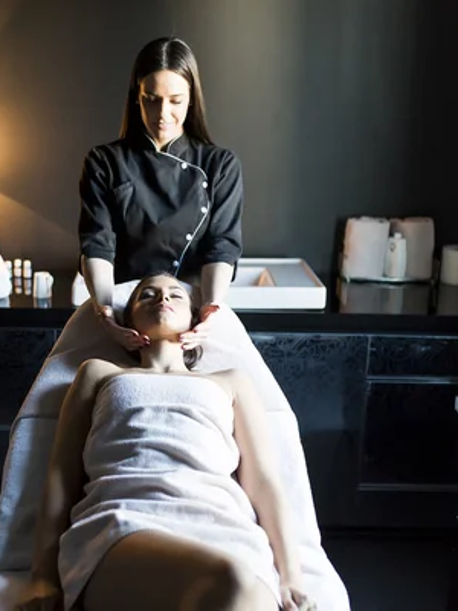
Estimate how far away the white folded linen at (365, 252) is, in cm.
275.0
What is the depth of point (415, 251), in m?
2.762
